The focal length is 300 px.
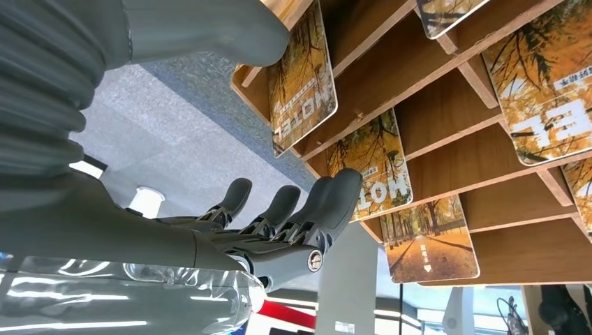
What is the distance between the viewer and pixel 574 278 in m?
0.123

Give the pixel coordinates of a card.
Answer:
(380, 164)

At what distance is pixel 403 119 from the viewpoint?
140 millimetres

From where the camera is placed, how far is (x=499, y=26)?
0.285ft

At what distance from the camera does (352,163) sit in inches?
6.12

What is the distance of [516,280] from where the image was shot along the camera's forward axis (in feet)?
0.451

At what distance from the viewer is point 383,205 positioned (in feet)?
0.444

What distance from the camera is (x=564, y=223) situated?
13.2 cm
